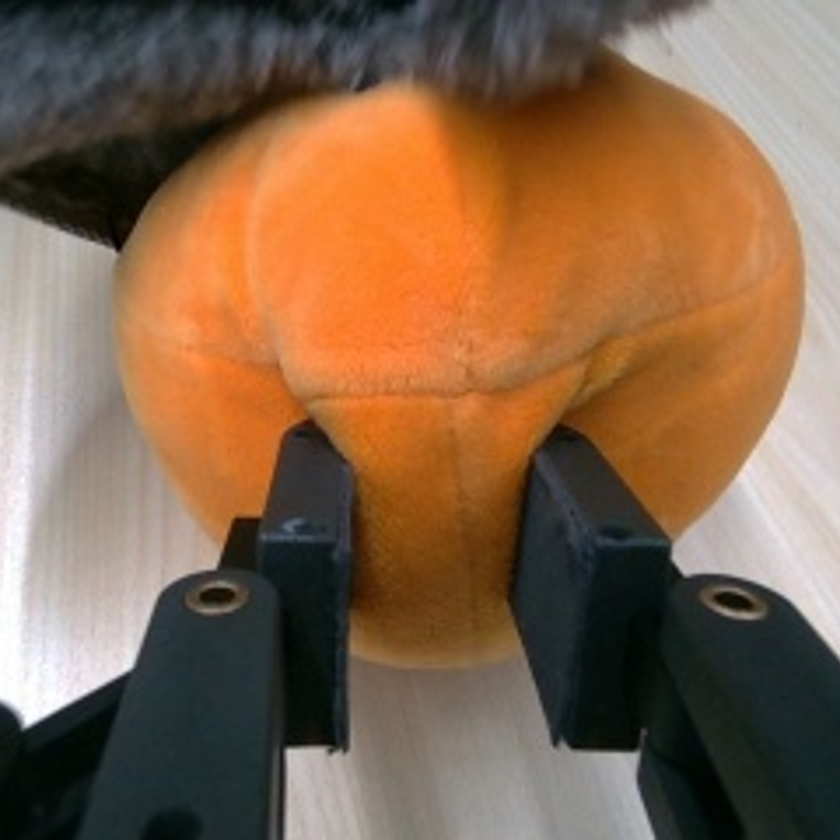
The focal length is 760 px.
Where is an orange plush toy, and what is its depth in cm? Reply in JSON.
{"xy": [442, 271], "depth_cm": 7.9}
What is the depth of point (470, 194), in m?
0.079
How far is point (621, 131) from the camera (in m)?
0.087
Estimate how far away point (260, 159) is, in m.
0.085
